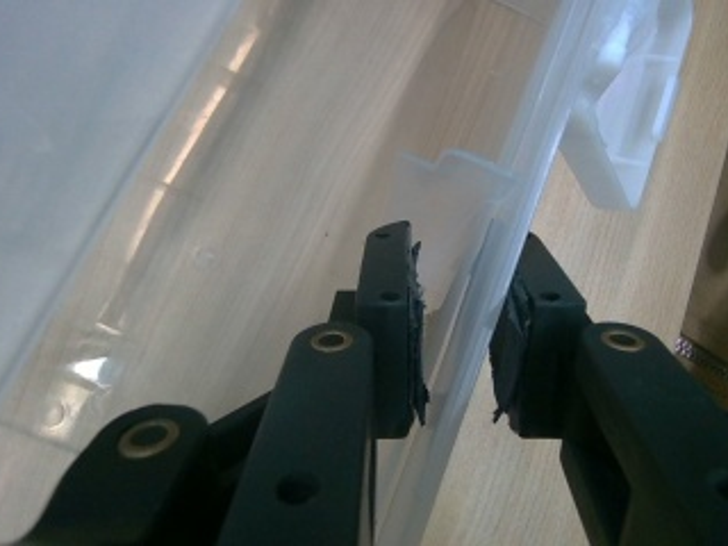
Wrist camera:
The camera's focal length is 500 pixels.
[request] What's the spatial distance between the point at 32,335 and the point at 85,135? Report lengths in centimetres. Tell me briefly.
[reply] Straight line: 7.0cm.
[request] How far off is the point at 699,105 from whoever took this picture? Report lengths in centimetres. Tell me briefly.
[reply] Estimated at 19.2cm.
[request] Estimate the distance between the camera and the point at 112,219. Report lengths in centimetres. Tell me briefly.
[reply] 17.7cm.
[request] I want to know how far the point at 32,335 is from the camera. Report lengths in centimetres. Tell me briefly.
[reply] I'd say 17.0cm.
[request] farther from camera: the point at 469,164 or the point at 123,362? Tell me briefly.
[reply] The point at 123,362 lies farther out.
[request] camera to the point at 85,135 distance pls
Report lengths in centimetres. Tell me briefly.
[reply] I'd say 18.2cm.
